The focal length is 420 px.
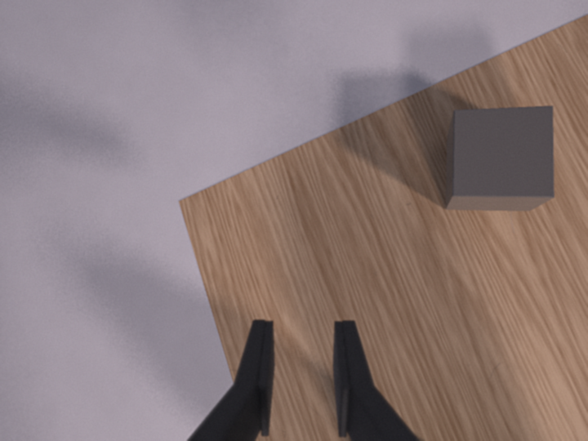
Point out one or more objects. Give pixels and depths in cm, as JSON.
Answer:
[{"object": "cube", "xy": [500, 158], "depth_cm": 16.9}]

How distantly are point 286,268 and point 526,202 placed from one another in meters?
0.12

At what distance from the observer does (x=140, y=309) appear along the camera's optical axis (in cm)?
24.9

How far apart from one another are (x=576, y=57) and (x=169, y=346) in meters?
0.26

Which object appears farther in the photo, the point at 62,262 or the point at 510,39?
the point at 62,262

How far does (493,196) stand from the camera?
6.64 inches

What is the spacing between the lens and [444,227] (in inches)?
8.16

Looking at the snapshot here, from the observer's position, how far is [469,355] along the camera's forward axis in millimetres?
197

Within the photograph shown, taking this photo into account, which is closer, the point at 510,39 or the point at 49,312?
the point at 510,39

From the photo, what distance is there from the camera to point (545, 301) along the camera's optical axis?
0.628 ft

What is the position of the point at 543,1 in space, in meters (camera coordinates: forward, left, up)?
(0.208, -0.124, 0.109)

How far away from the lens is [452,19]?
220 mm

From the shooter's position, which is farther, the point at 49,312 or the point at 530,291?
the point at 49,312

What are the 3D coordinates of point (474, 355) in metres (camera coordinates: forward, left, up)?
(0.197, -0.085, -0.064)

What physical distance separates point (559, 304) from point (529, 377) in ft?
0.12

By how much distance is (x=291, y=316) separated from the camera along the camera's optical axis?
223 mm

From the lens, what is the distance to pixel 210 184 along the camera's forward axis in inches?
9.70

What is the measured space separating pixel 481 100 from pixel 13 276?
304 mm
